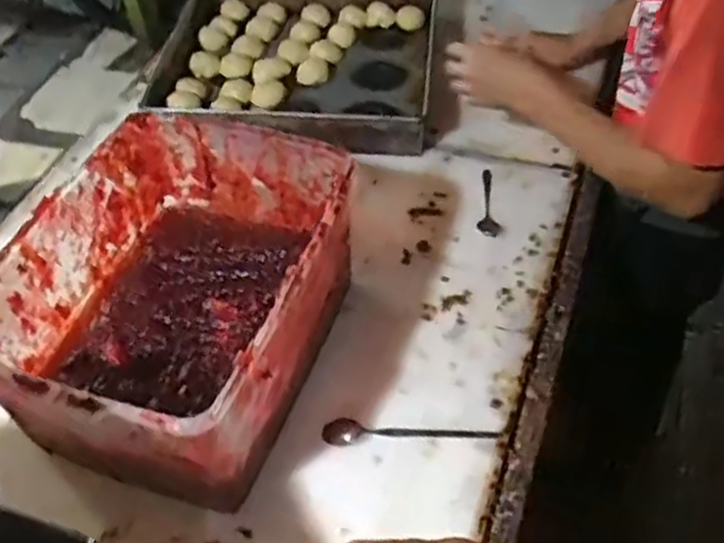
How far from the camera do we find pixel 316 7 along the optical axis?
1457 mm

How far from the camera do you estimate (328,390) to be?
0.82 meters

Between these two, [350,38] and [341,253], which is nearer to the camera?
[341,253]

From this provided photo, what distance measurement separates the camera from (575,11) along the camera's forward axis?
1483 millimetres

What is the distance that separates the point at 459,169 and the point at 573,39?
30.8 cm

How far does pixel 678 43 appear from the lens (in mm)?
809

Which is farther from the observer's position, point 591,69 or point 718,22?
point 591,69

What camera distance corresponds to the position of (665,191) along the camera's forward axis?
85.7cm

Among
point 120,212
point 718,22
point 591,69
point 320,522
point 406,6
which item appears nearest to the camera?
point 320,522

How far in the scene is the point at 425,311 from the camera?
2.981 feet

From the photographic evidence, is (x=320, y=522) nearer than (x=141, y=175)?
Yes

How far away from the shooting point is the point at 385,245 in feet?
3.21

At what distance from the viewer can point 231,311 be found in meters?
0.84

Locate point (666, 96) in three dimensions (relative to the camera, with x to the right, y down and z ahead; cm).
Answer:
(35.9, -20.7, 92.3)

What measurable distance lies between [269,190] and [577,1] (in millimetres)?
850

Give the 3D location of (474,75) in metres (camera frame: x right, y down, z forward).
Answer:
(0.144, -0.251, 0.991)

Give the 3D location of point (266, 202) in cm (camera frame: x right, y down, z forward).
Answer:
(-11.7, -8.4, 92.8)

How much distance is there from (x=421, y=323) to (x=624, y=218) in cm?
32.8

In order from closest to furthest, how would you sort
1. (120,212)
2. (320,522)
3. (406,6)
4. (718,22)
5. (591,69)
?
(320,522) < (718,22) < (120,212) < (591,69) < (406,6)

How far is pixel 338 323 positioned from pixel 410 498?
8.47 inches

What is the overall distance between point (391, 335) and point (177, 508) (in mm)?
298

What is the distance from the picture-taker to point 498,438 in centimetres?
78.6

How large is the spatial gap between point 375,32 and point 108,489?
939 mm
